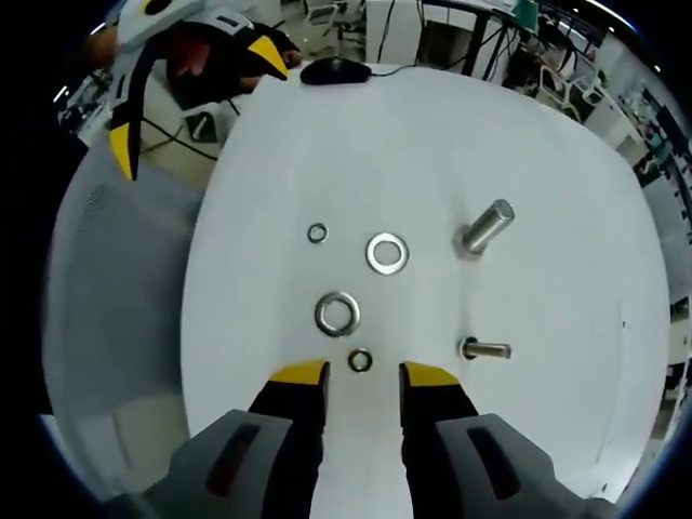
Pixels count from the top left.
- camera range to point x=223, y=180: 22 centimeters
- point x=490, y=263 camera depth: 18 centimeters
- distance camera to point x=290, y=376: 9 centimeters
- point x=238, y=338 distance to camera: 17 centimeters
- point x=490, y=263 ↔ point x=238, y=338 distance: 23 centimeters
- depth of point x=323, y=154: 22 centimeters
